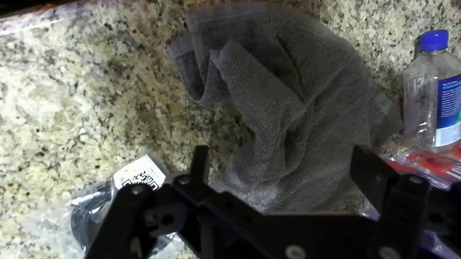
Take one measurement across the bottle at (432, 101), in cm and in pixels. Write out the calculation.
Actual span ~ 17.7 cm
Endpoints: (432, 31), (432, 151)
Span in the image = 151 - 31 = 120 px
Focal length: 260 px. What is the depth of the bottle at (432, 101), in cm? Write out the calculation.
Distance = focal length * actual span / span in the image = 260 * 17.7 / 120 = 38.4 cm
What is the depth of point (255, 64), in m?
0.278
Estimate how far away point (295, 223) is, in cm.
9.2
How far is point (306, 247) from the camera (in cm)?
7.1
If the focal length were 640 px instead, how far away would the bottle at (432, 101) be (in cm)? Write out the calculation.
Distance = focal length * actual span / span in the image = 640 * 17.7 / 120 = 94.4 cm
